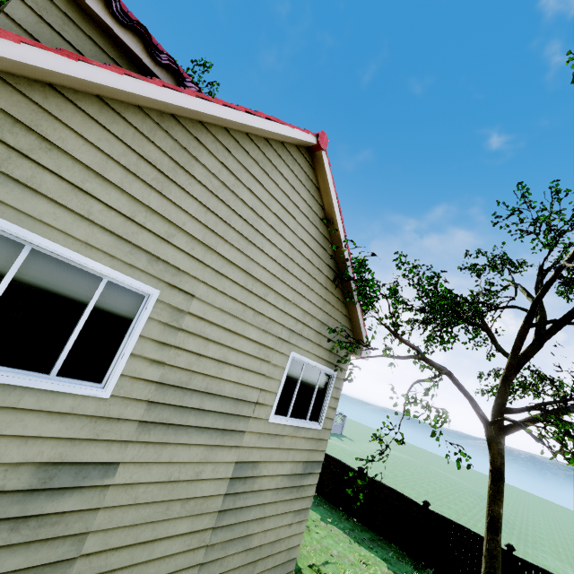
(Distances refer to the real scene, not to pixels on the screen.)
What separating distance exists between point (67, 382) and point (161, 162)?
2.81m

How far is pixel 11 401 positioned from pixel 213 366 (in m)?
2.29

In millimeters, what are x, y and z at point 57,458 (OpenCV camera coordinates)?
(-2459, 1843, 3080)

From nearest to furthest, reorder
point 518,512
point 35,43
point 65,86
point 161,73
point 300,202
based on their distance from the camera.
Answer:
point 35,43, point 65,86, point 161,73, point 300,202, point 518,512

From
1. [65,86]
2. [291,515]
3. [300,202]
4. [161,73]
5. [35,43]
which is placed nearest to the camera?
[35,43]

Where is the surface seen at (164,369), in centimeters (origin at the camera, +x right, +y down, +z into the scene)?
(-167, 112, 391)

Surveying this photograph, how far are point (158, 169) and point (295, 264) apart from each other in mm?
2991

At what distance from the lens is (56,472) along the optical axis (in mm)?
3088

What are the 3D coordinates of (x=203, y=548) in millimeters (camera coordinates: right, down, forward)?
(-1333, 4156, 4562)

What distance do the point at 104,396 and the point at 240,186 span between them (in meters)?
3.50

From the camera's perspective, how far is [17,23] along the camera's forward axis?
2986mm

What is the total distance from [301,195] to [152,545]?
6.09 meters

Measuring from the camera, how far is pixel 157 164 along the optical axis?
3.66 m

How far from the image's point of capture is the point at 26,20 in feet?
9.93

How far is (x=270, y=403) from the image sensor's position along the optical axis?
5.50 meters

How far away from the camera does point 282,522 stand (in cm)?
598

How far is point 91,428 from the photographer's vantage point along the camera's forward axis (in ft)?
10.8

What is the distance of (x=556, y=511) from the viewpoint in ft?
130

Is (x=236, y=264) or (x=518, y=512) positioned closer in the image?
(x=236, y=264)

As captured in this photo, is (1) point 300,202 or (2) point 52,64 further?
(1) point 300,202

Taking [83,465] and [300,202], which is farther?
[300,202]

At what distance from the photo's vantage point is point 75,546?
326 cm

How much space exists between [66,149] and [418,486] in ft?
100
